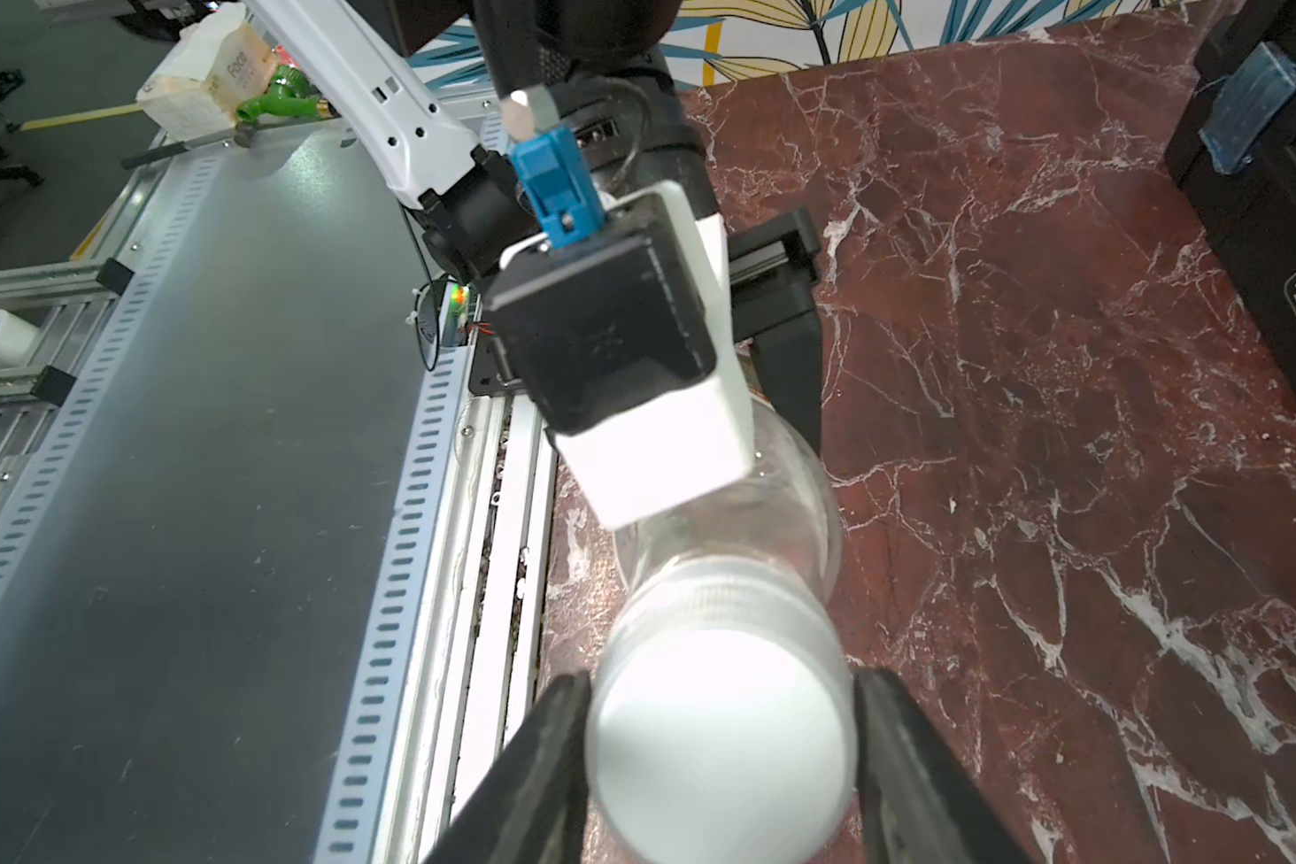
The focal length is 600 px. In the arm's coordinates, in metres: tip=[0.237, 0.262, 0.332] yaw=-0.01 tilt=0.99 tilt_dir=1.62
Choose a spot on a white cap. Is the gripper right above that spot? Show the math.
White cap: pixel (716, 766)
Where the gripper would land: (727, 700)
Offset right in the picture ≈ 0.000 m
Offset up in the picture ≈ -0.008 m
Picture right, in the arm's axes = (cos(yaw), sin(yaw)) = (cos(-0.01), sin(-0.01)) = (1.000, -0.010)
Picture up, in the arm's axes = (-sin(yaw), cos(yaw)) = (0.010, 1.000)
Move = offset right × picture right + offset up × picture up = 0.000 × (1.000, -0.010) + (-0.008) × (0.010, 1.000) = (0.000, -0.008) m
Target = tip + move = (0.237, 0.262) + (0.000, -0.008) = (0.237, 0.254) m
Length of the move = √(0.000² + (-0.008)²) = 0.008 m
Lined up (within 0.02 m)? 0.008 < 0.02, so yes
